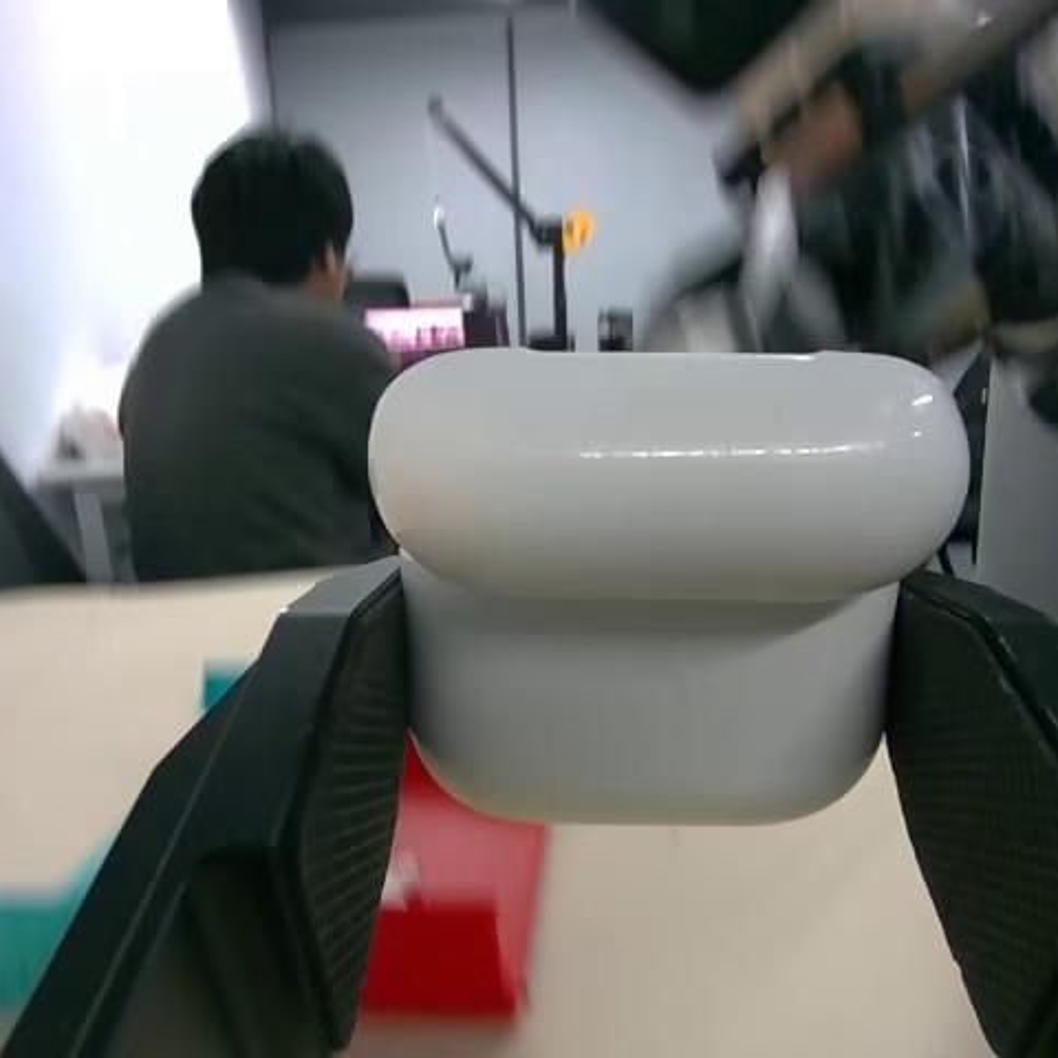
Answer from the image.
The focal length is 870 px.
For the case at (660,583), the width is 4.9 centimeters.
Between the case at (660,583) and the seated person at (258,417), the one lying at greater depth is the seated person.
